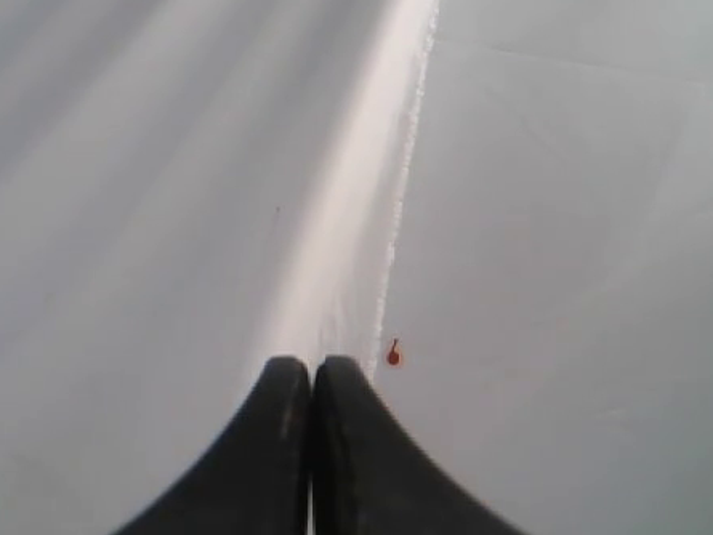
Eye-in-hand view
d(the spot at pixel <383, 50>, the creased white sheet at <109, 122>) (inches) ... 10.7
the creased white sheet at <109, 122> depth value (inches) ... 29.2
estimated 3D distance, the spot at pixel <45, 111> to the spot at pixel <268, 420> (inches) ... 29.1
spatial distance the spot at pixel <119, 356> to the spot at pixel <343, 322> (inches) ... 8.8
the spot at pixel <119, 356> depth value (inches) ... 29.9
the spot at pixel <268, 420> z-depth (inches) ... 3.7
